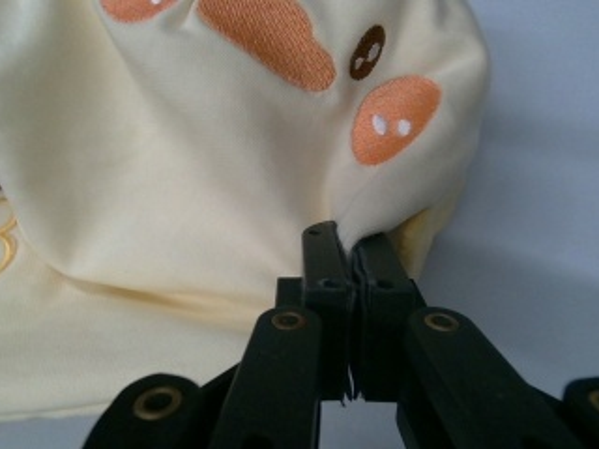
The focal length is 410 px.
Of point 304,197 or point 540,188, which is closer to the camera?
point 304,197

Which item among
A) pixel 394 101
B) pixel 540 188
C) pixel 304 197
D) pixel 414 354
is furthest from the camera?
pixel 540 188

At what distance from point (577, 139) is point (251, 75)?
11.4 centimetres

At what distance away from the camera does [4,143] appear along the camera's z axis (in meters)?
0.16

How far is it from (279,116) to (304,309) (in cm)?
5.7

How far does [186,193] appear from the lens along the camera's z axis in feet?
0.46

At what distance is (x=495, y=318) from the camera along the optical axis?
0.13 meters

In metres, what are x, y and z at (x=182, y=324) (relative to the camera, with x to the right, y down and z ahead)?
(-0.041, 0.035, 0.141)

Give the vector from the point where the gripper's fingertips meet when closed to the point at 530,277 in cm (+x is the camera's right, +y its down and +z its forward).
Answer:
(6.5, 1.1, 1.7)

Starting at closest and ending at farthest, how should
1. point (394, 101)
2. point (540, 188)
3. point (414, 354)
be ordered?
point (414, 354)
point (394, 101)
point (540, 188)

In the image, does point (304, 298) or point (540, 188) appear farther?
point (540, 188)

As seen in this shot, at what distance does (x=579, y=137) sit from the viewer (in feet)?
0.46

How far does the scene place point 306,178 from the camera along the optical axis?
0.383ft

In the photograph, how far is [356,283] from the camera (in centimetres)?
8.5

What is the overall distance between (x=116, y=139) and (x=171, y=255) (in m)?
0.06

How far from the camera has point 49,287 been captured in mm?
170

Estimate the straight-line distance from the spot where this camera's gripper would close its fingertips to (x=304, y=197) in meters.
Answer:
0.02

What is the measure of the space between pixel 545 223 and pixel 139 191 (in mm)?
147

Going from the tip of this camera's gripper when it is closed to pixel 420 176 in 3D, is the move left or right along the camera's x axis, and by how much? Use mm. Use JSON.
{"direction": "right", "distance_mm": 18}

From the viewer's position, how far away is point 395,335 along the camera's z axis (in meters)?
0.07

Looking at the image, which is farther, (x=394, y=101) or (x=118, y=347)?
(x=118, y=347)

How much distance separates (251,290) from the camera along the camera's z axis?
123 millimetres

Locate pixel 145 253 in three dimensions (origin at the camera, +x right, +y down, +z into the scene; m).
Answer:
(-0.055, 0.010, 0.145)

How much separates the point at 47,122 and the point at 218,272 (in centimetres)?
10.5

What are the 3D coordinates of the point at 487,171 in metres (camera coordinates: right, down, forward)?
(0.067, -0.019, 0.145)

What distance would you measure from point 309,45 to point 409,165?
1.47 inches

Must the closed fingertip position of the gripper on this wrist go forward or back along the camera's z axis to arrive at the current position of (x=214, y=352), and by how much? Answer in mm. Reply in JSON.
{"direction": "forward", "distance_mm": 22}
